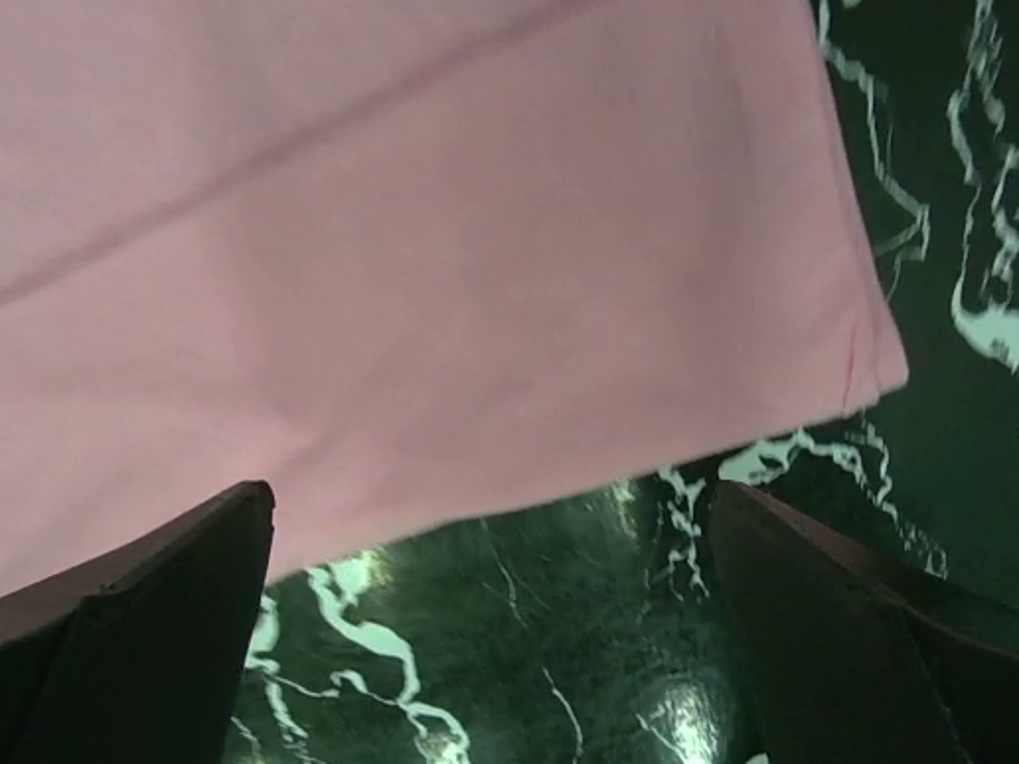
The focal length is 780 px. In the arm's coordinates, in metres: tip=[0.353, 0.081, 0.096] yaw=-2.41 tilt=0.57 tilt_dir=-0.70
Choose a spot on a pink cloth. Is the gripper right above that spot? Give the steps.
Pink cloth: pixel (421, 224)
Going straight down, the gripper lands at: (517, 376)
Error right in the image ≈ -0.027 m
Error up in the image ≈ 0.045 m
Image right, in the arm's axes = (cos(yaw), sin(yaw)) = (cos(-2.41), sin(-2.41)) = (-0.744, -0.668)
Image up, in the arm's axes = (-sin(yaw), cos(yaw)) = (0.668, -0.744)
Move = error right · image right + error up · image up = -0.027 · (-0.744, -0.668) + 0.045 · (0.668, -0.744) = (0.050, -0.015) m
New position = tip + move = (0.353, 0.081) + (0.050, -0.015) = (0.403, 0.066) m
Length of the move = √(0.050² + (-0.015)²) = 0.052 m
Lined up (within 0.02 m)? 0.052 ≥ 0.02, so no
